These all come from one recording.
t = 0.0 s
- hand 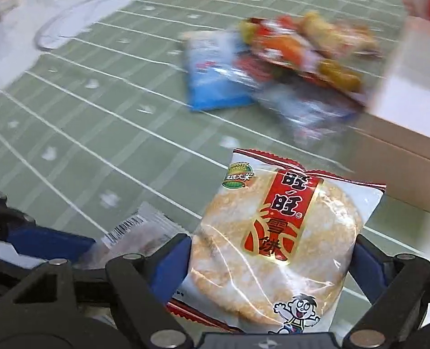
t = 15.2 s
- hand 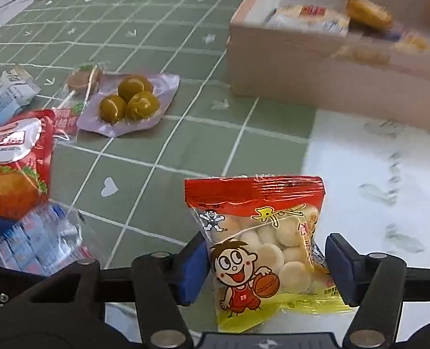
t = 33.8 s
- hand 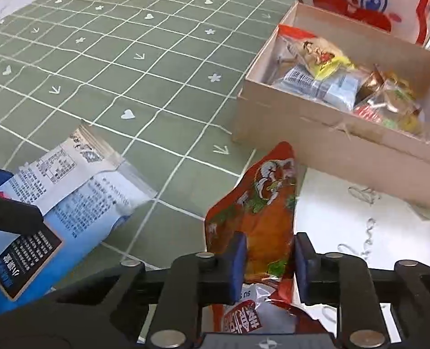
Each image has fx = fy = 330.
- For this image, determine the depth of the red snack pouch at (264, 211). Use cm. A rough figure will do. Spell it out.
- fourteen centimetres
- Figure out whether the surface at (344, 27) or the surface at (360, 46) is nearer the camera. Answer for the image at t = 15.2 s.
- the surface at (360, 46)
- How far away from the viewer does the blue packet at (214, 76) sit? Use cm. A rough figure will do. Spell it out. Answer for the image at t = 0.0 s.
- thirty-three centimetres
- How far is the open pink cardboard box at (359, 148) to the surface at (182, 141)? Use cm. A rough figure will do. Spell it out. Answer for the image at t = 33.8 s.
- fifteen centimetres
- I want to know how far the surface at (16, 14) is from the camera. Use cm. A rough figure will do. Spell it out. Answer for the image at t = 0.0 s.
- sixty-eight centimetres
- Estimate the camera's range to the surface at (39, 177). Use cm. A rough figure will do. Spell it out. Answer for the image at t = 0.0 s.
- twenty-nine centimetres
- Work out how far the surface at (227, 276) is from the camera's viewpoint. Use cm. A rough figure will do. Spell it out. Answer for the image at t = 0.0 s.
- twelve centimetres
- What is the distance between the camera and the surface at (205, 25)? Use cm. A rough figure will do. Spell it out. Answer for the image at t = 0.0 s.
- forty-four centimetres
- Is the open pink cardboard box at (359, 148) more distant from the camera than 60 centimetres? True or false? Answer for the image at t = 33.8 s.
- false
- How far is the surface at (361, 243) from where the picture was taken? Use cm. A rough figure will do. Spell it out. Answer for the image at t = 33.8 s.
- twenty-four centimetres
